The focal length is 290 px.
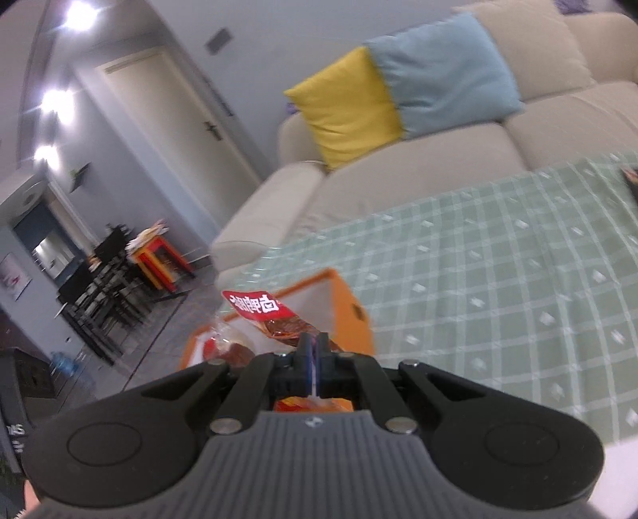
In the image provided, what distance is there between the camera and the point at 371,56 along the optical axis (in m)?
0.861

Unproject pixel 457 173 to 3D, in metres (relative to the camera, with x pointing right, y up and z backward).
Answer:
(0.343, 0.231, -0.636)

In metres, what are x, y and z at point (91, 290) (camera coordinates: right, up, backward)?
(-2.371, -0.228, -2.532)

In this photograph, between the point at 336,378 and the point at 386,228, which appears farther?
the point at 386,228

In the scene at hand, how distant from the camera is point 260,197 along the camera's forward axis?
1148mm

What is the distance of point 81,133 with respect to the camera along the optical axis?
6.639 ft

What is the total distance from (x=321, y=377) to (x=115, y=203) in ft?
10.856

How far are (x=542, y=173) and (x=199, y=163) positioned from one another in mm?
2714

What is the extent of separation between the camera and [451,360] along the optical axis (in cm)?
33.3

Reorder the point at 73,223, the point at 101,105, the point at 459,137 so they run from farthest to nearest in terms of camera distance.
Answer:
the point at 73,223
the point at 101,105
the point at 459,137

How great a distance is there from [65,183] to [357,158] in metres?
3.643

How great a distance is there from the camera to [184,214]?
7.611ft

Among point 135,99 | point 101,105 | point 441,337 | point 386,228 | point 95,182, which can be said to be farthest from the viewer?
point 95,182

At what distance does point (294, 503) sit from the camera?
0.036 metres

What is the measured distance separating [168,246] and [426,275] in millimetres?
2451

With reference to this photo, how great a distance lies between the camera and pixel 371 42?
833 millimetres

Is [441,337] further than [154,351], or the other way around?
[154,351]

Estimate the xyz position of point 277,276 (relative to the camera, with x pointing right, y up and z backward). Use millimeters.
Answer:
(-93, -18, -757)

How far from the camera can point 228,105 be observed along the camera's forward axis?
5.000ft

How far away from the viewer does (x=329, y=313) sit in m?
0.458

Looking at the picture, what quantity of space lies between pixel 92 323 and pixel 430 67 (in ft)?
11.022

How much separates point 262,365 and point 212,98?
10.463 ft

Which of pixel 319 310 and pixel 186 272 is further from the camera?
pixel 186 272
